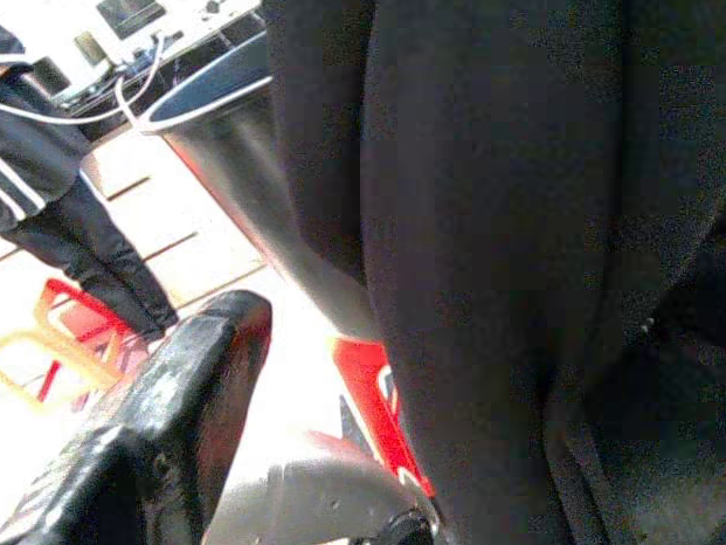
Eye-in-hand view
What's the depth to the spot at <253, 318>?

Its depth is about 8.3 cm.

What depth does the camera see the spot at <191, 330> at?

The spot at <191, 330> sits about 7.6 cm away.

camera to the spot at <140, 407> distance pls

Roughly 6.1 cm from the viewpoint.

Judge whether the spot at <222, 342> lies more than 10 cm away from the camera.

no

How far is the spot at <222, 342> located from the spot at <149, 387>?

approx 1.1 cm

